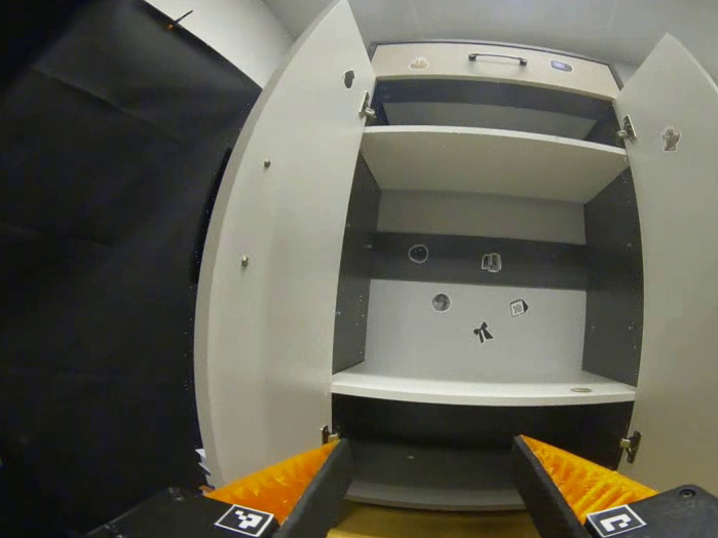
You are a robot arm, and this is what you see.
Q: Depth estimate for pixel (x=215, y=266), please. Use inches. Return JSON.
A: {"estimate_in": 8.0}
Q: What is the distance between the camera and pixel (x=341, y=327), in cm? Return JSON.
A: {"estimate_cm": 51.0}
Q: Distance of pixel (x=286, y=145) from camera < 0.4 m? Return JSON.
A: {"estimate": true}
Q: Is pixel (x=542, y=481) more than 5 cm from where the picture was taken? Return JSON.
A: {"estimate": true}
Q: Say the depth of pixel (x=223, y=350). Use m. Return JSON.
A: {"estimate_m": 0.207}
